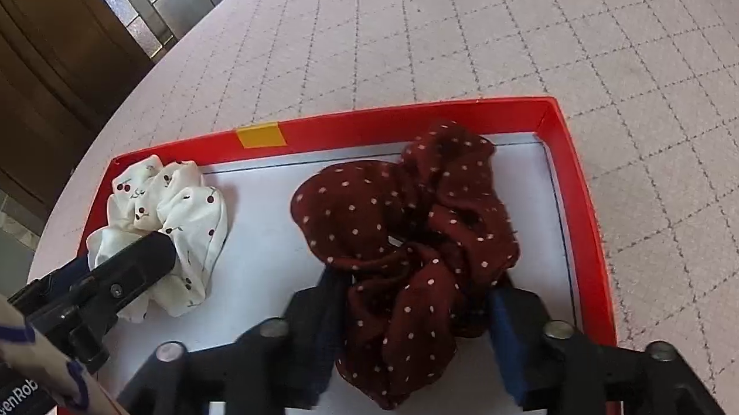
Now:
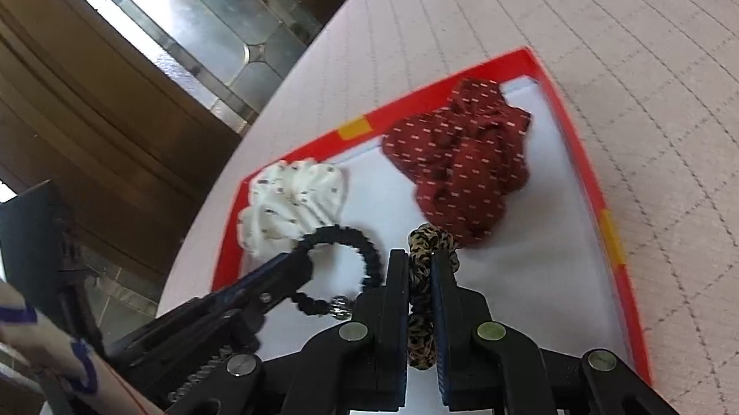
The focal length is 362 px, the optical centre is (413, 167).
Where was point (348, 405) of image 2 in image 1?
on the gripper
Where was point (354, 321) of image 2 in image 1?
on the gripper
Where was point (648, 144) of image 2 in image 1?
[668, 292]
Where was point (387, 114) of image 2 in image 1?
[310, 128]
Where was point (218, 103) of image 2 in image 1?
[136, 21]
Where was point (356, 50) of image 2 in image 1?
[297, 1]
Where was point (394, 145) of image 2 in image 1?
[313, 222]
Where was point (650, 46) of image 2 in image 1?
[693, 141]
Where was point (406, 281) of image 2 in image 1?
on the gripper
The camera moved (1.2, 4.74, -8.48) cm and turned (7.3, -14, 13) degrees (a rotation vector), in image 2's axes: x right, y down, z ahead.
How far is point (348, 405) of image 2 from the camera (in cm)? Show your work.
In image 1: it moves with the camera, so can't triangulate
Estimated depth ~ 6.7 cm
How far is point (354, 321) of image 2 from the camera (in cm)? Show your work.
In image 1: it moves with the camera, so can't triangulate
Estimated depth ~ 8.3 cm
